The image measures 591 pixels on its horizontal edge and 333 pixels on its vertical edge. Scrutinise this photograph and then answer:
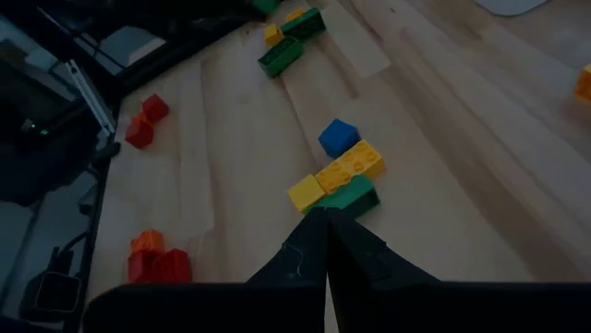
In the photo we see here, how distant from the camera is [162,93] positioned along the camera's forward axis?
57.3cm

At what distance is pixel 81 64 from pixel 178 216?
0.42 metres

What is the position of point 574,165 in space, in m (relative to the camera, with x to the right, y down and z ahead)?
(0.219, -0.003, 0.235)

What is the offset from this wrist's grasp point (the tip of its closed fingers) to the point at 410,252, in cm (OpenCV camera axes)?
(8.3, 5.1, 14.0)

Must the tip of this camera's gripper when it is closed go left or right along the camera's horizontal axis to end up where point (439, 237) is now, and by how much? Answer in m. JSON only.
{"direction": "right", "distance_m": 0.106}

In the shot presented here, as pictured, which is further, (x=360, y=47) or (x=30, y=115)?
(x=30, y=115)

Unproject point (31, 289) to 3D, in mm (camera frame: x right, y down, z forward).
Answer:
(-302, 136, 336)

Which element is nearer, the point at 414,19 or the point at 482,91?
the point at 482,91

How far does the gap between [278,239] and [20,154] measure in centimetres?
71.3

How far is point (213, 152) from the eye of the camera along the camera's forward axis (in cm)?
42.0

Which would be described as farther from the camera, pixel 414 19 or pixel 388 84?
pixel 414 19

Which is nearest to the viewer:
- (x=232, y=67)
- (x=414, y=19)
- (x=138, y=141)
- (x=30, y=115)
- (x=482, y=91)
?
(x=482, y=91)

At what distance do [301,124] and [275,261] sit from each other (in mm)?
323

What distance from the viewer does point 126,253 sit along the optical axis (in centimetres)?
38.3

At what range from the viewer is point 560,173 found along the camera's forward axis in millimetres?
236

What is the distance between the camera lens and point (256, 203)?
342mm

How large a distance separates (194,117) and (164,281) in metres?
0.27

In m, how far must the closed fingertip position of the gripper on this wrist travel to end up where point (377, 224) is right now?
0.18

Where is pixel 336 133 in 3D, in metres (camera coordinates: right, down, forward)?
(0.039, -0.036, 0.310)

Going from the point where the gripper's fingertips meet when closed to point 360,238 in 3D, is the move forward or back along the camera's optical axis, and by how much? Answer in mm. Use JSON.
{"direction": "back", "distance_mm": 30}

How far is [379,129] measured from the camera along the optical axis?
32.8 cm

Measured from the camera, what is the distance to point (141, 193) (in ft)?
1.43

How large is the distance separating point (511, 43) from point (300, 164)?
0.26 meters

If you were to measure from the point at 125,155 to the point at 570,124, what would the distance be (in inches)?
23.06

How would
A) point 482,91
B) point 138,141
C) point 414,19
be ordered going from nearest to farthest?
point 482,91 → point 414,19 → point 138,141

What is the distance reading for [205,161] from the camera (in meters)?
0.42

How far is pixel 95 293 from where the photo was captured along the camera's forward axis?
368 mm
